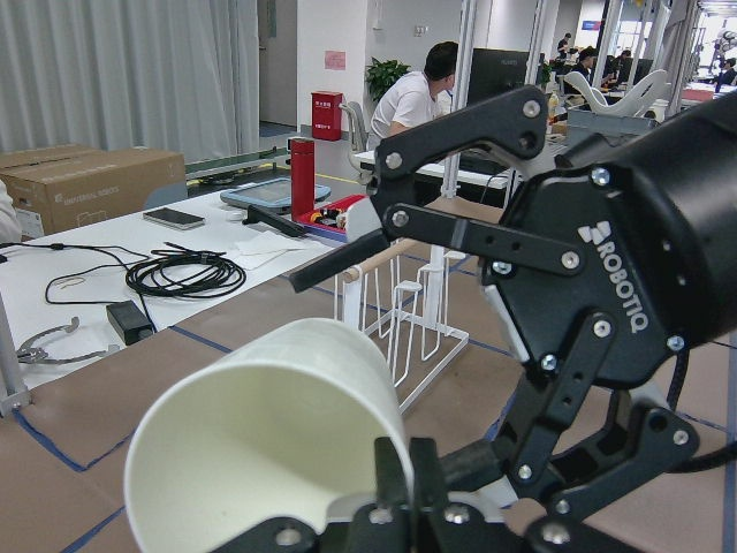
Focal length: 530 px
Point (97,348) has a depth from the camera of 85.5 cm.
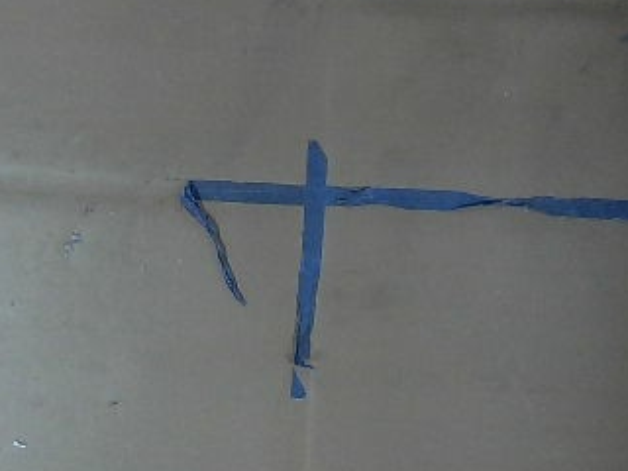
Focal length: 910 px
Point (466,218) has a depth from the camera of 45.6 cm.
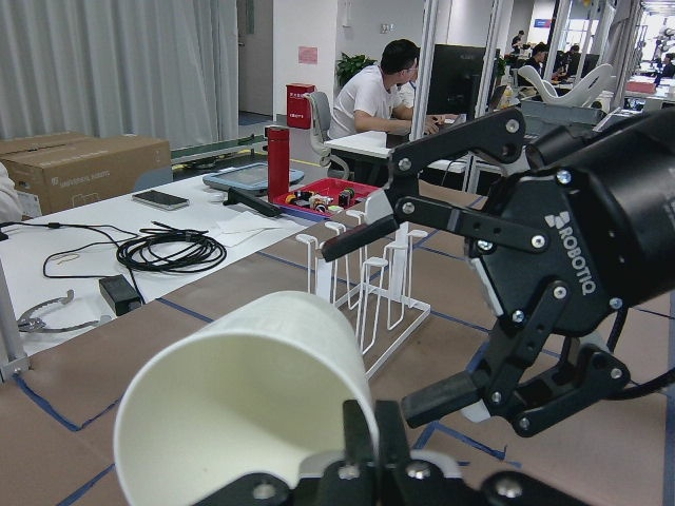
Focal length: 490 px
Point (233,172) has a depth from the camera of 164.6 cm.
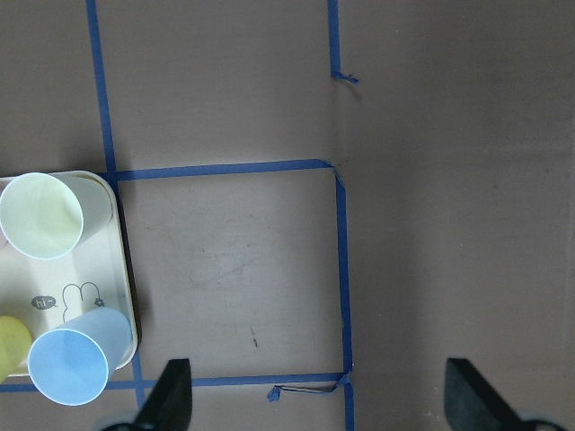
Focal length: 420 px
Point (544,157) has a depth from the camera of 42.3 cm.
